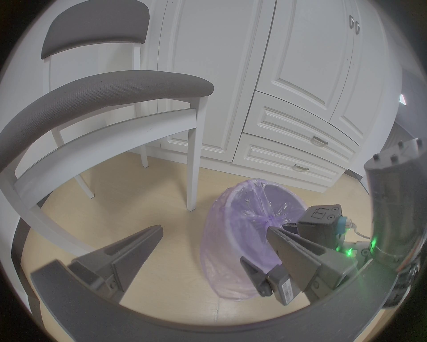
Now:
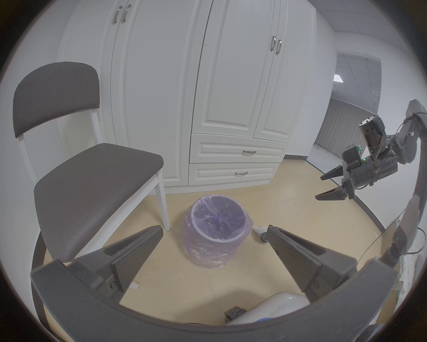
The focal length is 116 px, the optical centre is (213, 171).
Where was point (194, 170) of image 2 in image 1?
[245, 144]
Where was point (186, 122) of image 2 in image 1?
[251, 73]
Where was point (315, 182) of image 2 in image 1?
[366, 210]
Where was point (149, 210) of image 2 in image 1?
[174, 178]
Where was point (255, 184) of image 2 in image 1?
[310, 188]
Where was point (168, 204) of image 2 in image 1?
[200, 179]
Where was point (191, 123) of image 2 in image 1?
[257, 76]
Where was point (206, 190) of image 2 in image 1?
[251, 176]
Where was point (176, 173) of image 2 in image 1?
[221, 142]
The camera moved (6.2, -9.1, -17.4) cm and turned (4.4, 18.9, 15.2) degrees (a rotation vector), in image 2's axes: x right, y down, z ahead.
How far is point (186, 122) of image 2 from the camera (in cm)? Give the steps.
In image 1: (251, 73)
Lens distortion: too large to triangulate
Depth by eye ~ 54.6 cm
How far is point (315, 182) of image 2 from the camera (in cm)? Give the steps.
In image 1: (366, 210)
Lens distortion: too large to triangulate
Depth by eye ~ 130.3 cm
